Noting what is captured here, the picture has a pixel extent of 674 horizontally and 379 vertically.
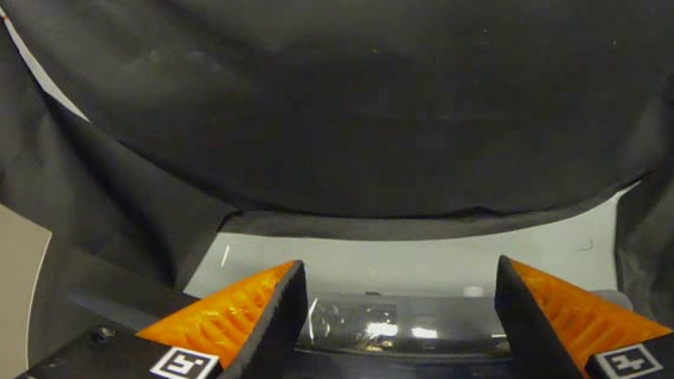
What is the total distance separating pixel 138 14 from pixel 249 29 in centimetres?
24.9

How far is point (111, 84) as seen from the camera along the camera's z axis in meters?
0.768

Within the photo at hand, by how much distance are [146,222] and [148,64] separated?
503 mm

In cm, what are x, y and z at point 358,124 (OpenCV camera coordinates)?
(4.3, -15.4, 79.9)

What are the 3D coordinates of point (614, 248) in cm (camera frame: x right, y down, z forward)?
(70.0, 21.6, 82.5)

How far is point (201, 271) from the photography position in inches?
46.08

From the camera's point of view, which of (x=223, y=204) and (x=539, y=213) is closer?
(x=539, y=213)

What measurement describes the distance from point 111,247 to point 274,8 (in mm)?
795

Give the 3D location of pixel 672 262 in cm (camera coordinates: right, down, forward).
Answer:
(76.5, 25.6, 66.5)

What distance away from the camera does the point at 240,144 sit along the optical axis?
0.926 m

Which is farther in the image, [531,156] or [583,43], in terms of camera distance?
[531,156]

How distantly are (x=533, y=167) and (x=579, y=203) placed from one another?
0.245 m

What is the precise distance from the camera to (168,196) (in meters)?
1.037

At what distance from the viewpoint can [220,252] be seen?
1181 millimetres

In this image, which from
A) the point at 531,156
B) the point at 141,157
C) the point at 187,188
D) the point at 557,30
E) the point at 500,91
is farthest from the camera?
the point at 187,188

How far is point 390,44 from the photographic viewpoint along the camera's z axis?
0.614m

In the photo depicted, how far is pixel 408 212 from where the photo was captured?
1055 mm

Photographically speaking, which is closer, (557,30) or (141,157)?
(557,30)

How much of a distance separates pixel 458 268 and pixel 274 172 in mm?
543

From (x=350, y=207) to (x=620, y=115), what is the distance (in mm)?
741

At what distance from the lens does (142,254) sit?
1.004 meters

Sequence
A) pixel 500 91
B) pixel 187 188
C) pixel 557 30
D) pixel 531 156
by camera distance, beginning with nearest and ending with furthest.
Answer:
pixel 557 30 → pixel 500 91 → pixel 531 156 → pixel 187 188

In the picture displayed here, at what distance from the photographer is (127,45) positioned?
2.267ft
